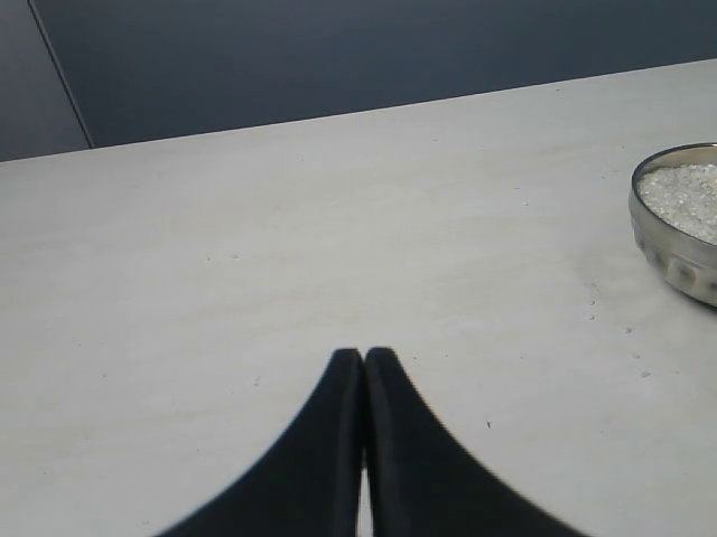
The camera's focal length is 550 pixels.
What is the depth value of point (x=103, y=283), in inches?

The depth is 17.9 inches.

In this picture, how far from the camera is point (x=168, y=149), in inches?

It's 26.3 inches away.

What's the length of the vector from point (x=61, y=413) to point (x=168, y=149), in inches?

Just about 15.5 inches.

